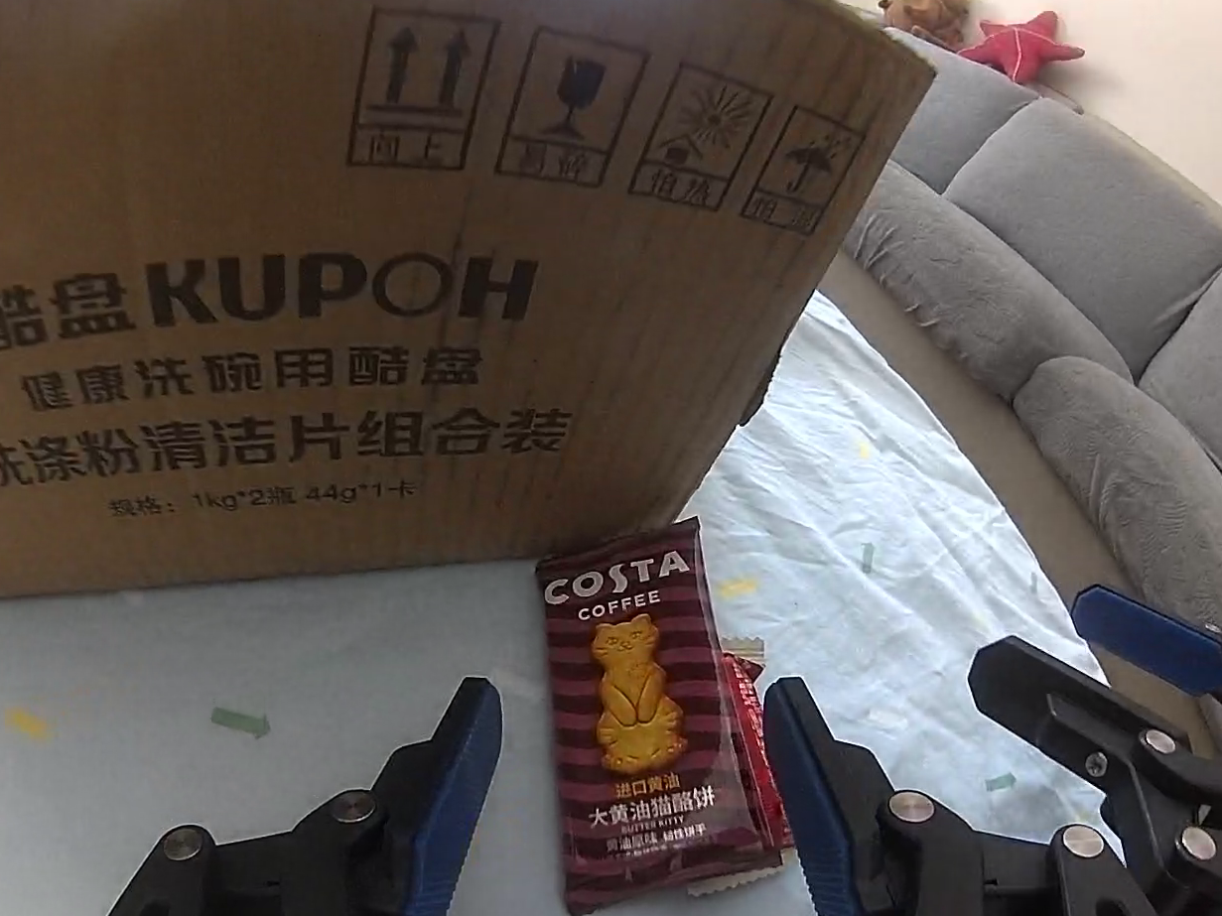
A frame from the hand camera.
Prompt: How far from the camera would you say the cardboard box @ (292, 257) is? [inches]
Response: 3 in

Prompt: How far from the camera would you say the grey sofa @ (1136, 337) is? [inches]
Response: 36 in

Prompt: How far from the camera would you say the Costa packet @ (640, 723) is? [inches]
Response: 5 in

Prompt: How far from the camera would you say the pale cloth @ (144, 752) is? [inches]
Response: 4 in

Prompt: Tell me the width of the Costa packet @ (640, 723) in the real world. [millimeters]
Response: 41 mm

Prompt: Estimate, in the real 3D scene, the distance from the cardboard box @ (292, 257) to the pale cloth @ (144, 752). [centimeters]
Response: 11 cm

